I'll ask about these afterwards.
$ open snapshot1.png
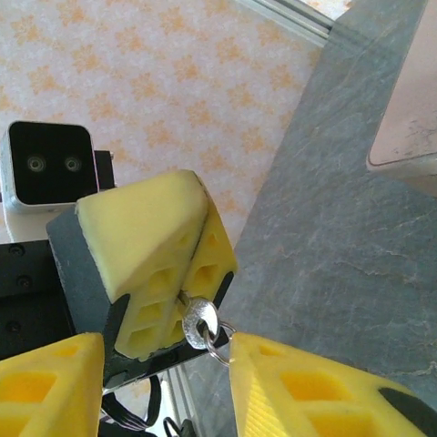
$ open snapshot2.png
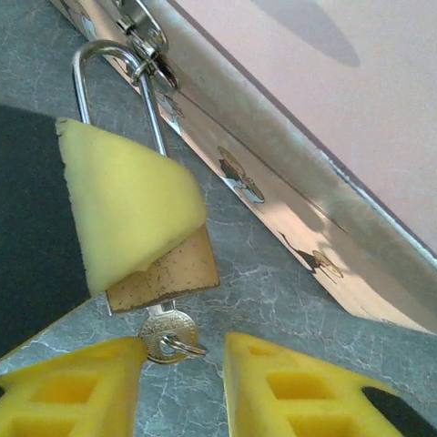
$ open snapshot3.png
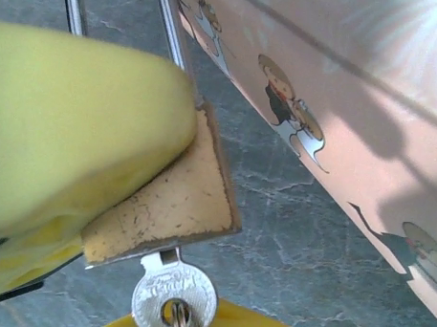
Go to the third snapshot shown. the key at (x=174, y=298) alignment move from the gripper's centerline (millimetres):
5 left and 21 up
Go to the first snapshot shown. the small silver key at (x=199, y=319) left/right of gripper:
right
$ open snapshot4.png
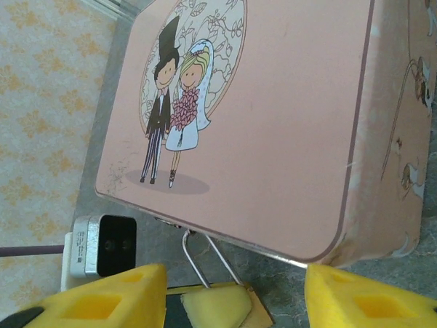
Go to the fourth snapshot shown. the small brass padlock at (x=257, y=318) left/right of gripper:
right
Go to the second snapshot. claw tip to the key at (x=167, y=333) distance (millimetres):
5
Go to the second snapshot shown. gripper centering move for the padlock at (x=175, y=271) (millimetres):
2 left and 20 up
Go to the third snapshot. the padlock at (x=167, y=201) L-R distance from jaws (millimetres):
6 left
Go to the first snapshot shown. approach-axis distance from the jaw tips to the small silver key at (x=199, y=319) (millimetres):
26
